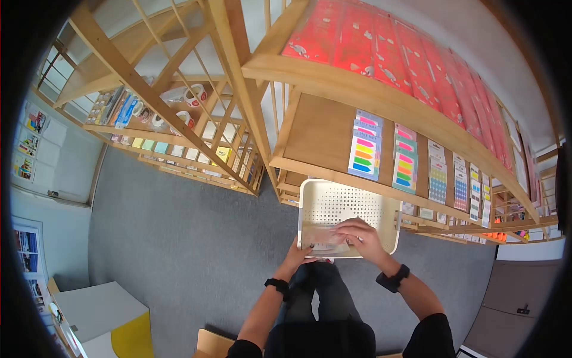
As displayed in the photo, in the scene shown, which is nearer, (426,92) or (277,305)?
(426,92)

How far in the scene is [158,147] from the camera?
2.118 feet

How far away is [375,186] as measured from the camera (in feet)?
1.268

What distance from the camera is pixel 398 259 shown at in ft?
4.143

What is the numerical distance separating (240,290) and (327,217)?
0.935 meters

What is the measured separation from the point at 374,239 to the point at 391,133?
0.879 ft

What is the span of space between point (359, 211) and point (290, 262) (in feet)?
1.051

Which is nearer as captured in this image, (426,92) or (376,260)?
(426,92)

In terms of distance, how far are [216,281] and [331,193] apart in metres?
1.071

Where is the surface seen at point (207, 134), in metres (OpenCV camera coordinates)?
(-0.344, -0.228, 0.681)

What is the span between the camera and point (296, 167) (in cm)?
38.5

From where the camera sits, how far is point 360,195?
0.637m

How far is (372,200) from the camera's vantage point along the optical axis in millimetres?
638

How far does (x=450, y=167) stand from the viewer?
1.299 ft

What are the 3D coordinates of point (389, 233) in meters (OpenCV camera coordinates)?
(0.357, 0.161, 0.581)

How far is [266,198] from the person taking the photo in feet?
4.256

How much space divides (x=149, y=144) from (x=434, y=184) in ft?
3.605

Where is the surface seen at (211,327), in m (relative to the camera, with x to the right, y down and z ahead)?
(-0.637, 1.114, 1.061)

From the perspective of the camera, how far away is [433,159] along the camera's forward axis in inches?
15.55

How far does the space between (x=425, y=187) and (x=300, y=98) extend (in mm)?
395
